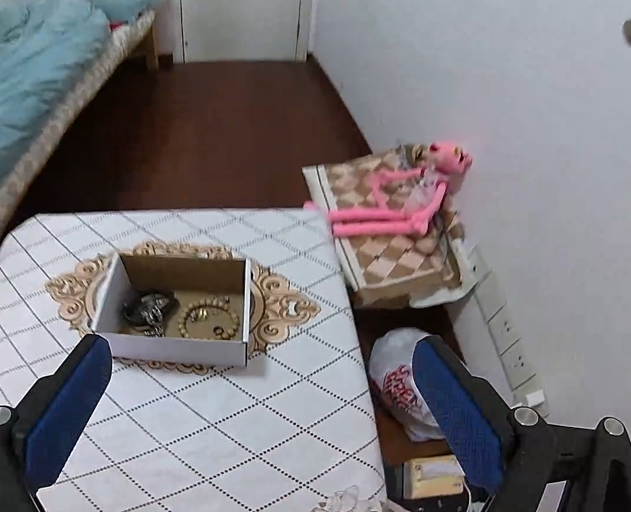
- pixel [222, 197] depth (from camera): 130 centimeters
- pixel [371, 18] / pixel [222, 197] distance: 97 centimeters
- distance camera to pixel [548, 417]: 57 centimeters
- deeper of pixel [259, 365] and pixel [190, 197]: pixel [190, 197]
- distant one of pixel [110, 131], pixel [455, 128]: pixel [110, 131]
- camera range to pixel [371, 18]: 127 centimeters
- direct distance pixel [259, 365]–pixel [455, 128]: 79 centimeters
